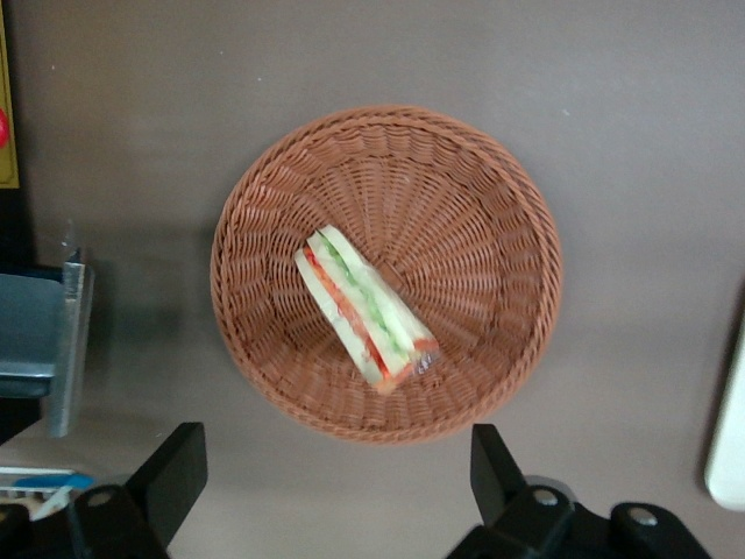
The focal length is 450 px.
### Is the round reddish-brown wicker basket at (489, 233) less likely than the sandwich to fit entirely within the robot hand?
yes

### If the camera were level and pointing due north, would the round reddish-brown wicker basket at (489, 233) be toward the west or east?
east

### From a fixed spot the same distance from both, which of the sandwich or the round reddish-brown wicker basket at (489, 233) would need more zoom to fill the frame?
the sandwich

